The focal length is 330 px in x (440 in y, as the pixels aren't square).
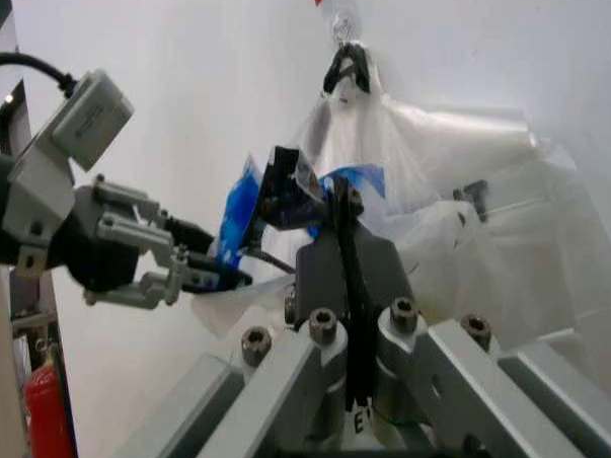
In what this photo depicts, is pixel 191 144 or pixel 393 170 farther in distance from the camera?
pixel 191 144

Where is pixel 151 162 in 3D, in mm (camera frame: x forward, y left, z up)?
(569, 268, 86)

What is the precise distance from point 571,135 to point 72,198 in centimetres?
39.4

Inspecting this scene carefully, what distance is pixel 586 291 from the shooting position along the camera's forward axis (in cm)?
27.5

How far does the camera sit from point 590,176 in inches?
11.35

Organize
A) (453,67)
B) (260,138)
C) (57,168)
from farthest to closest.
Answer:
(260,138)
(453,67)
(57,168)

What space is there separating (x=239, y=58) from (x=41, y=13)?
0.577 m

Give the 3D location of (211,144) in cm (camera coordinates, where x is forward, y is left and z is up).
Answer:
(50.2, 14.4, 9.7)

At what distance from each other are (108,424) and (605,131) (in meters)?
0.834

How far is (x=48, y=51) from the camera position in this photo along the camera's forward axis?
2.342 feet

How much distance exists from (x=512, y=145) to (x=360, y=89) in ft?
0.507

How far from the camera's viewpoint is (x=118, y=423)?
2.104ft

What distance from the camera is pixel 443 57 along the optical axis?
0.343 metres

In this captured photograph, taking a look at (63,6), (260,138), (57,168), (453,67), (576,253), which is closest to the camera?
(57,168)

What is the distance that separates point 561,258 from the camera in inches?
11.00

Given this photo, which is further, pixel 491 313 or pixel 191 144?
pixel 191 144

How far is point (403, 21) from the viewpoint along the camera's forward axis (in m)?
0.361

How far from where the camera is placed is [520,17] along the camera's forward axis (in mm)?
310

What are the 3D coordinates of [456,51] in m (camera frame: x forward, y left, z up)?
(0.337, -0.154, 0.136)

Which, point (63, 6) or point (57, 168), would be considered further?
point (63, 6)

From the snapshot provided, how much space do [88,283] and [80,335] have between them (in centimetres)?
61.8

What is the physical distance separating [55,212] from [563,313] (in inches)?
15.14

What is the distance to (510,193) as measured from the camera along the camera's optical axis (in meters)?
0.293
